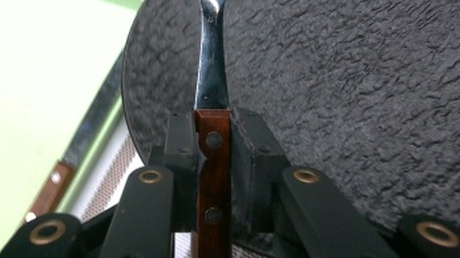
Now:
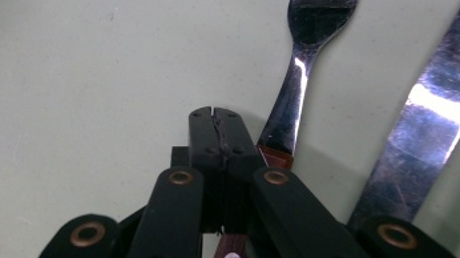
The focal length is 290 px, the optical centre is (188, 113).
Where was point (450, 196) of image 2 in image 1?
[104, 134]
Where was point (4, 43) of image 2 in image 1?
out of view
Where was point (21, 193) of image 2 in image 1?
out of view
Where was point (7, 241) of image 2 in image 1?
out of view
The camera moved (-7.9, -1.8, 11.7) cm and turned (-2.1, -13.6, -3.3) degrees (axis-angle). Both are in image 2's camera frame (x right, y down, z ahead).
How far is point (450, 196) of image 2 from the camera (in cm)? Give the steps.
In image 1: (104, 134)
Lens distortion: small
Without the rotation = (104, 134) rotated by (2.1, 13.6, 3.3) degrees = (174, 120)
Parallax in x = 174 - 450 = -276 px
Pixels from centre = 174 - 188 = -14 px
Depth = (focal length × move right - pixels from centre × move ahead) / parallax = (290 × (-7.9) - (-14) × 11.7) / (-276) = (-2291 - (-163.8)) / (-276) = -2127.2 / (-276) = 7.7 cm
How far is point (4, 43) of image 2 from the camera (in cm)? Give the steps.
In image 1: out of view, so can't triangulate
Depth by eye ≈ 20.6 cm
